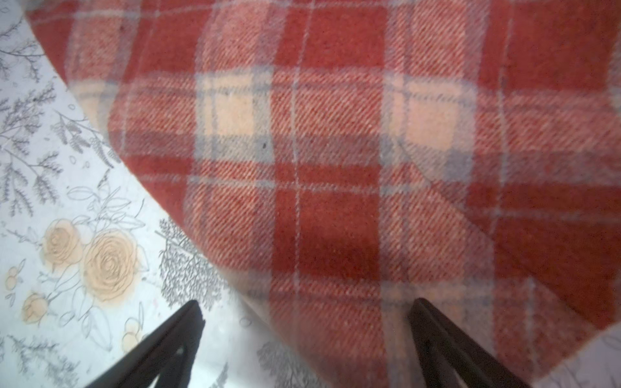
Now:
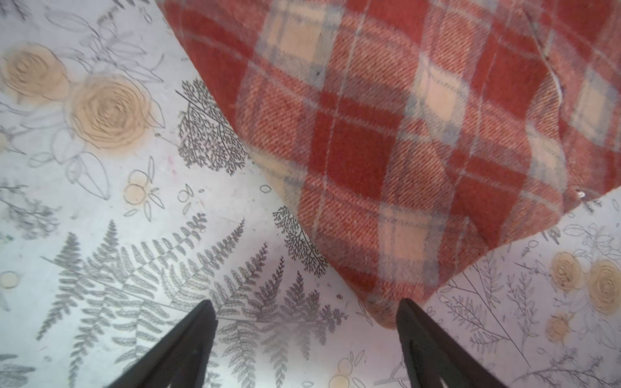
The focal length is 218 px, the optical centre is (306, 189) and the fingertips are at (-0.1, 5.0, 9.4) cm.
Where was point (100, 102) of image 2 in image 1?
[101, 257]
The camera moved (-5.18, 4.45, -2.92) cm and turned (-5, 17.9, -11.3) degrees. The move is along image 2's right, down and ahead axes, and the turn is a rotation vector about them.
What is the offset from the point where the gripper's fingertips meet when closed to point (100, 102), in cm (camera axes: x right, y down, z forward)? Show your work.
Same point in image 1: (101, 257)
Lens distortion: small
Without the rotation = (101, 257) rotated by (5, -17.9, 11.3) degrees = (-97, 196)
Parallax in x = -97 − 100 = -197 px
Pixels from centre = -97 − 306 = -403 px
Depth = (focal length × move right − pixels from centre × move ahead) / parallax = (218 × (-5.18) − (-403) × (-2.92)) / (-197) = (-1129.24 − 1176.76) / (-197) = -2306 / (-197) = 11.7 cm
Right of the camera ≈ -11.1 cm
Down from the camera ≈ -4.3 cm
Offset = (right, down, depth) − fingertips = (-11.1, -4.3, 11.7) − (-0.1, 5.0, 9.4) = (-11.0, -9.3, 2.3) cm
Would the fingertips close on that exact spot? no
